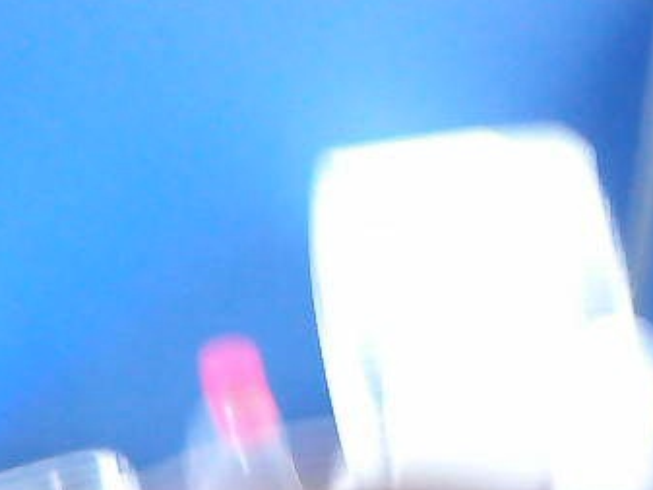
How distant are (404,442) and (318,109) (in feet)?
0.818

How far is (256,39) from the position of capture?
57.5cm

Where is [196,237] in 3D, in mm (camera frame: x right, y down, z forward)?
(-90, -5, 612)

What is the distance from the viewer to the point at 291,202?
0.622 meters

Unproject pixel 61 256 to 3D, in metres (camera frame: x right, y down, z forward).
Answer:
(-0.177, 0.008, 0.591)

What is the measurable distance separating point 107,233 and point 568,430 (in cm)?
32.3

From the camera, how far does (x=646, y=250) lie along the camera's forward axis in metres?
0.695

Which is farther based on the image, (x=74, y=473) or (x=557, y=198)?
(x=74, y=473)

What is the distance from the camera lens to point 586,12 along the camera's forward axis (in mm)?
631

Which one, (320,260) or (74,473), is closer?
(320,260)

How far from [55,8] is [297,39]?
150mm

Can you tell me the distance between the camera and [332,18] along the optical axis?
58.3 centimetres

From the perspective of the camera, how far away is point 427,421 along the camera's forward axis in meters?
0.452

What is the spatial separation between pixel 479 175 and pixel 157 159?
0.212 meters

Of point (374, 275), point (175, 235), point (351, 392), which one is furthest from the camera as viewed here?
point (175, 235)

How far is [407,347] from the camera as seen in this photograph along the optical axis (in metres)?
0.446

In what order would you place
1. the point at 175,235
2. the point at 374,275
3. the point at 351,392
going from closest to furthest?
the point at 374,275
the point at 351,392
the point at 175,235

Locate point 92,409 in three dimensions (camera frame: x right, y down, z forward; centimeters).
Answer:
(-17.0, 11.9, 63.8)

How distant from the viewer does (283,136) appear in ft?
1.978

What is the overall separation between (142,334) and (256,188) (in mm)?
133

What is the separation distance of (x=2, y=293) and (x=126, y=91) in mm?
158

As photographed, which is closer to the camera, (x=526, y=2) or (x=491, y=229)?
(x=491, y=229)

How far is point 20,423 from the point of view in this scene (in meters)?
0.627
